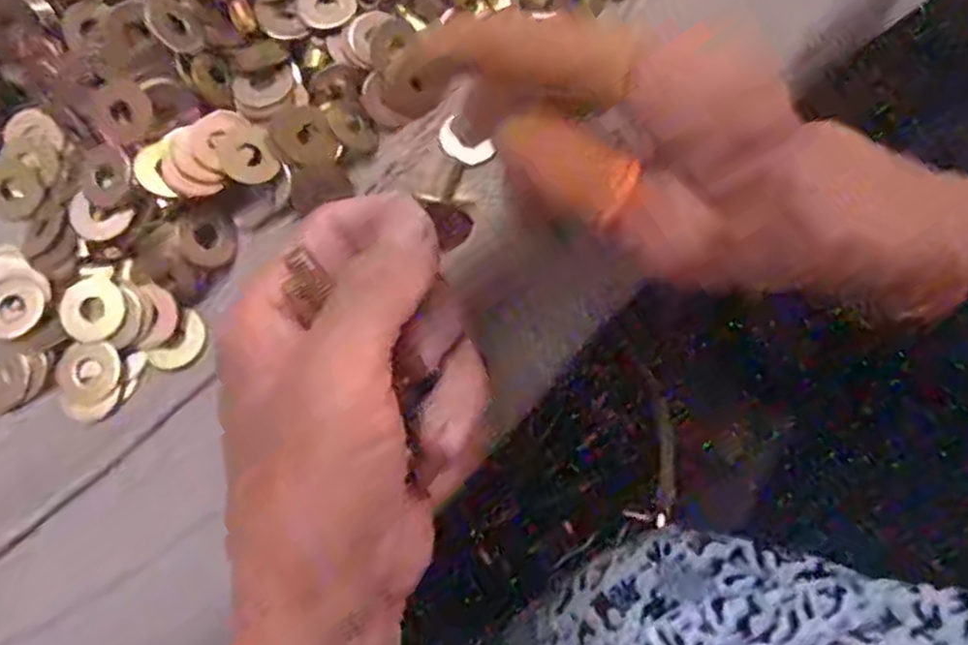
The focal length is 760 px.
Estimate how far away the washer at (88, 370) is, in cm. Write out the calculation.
Opposite edges: (54, 373), (122, 373)
Physical size ≈ 2.3 cm
Size in the image = 122 - 54 = 68 px
Distance = focal length × physical size / size in the image = 760 × 2.3 / 68 = 25.7 cm
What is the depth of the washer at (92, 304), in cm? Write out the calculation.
Opposite edges: (94, 273), (93, 343)
Physical size ≈ 2.3 cm
Size in the image = √((94 - 93)² + (343 - 273)²) = 70 px
Distance = focal length × physical size / size in the image = 760 × 2.3 / 70 = 25.0 cm
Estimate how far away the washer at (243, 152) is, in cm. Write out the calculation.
Opposite edges: (231, 129), (261, 185)
Physical size ≈ 2.1 cm
Size in the image = √((261 - 231)² + (185 - 129)²) = 64 px
Distance = focal length × physical size / size in the image = 760 × 2.1 / 64 = 24.9 cm
